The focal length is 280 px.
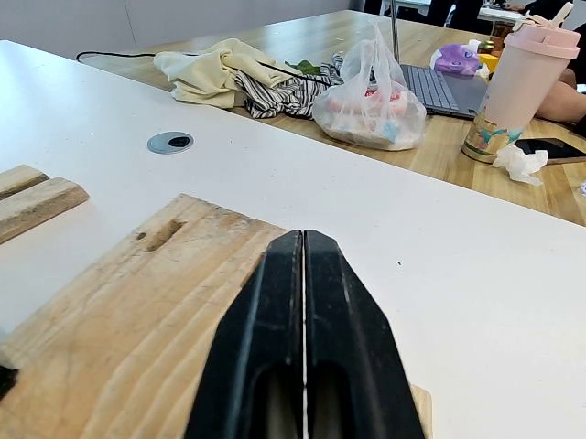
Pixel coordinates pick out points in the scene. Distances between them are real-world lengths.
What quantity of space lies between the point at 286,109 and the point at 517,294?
1.429 feet

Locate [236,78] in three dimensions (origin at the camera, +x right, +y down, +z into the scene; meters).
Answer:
(-0.105, -0.253, 0.468)

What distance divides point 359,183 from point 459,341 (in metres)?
0.204

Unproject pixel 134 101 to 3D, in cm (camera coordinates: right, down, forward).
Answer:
(-28.0, -21.5, 47.2)

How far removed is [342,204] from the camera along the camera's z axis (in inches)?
12.47

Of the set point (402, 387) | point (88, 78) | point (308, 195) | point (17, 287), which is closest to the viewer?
point (402, 387)

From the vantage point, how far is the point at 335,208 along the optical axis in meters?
0.309

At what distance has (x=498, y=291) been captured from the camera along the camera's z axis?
0.244m

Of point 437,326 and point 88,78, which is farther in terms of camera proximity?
point 88,78

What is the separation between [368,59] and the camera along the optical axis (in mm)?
418

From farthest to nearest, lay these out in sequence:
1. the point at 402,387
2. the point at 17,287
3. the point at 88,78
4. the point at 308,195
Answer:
the point at 88,78, the point at 308,195, the point at 17,287, the point at 402,387

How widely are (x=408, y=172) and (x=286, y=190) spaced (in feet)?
0.557

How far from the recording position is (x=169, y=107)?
0.463m

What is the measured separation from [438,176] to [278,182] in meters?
0.239

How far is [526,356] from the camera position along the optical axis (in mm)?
202

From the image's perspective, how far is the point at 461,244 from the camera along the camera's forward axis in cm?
28.2

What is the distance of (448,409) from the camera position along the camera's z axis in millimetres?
173

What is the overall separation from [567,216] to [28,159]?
26.66 inches

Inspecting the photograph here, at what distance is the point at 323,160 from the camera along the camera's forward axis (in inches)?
14.98

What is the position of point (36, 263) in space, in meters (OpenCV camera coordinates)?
(-0.216, 0.029, 0.227)

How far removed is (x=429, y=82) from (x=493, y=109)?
1.059 feet

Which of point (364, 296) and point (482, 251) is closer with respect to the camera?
point (364, 296)

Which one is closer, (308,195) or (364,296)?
(364,296)
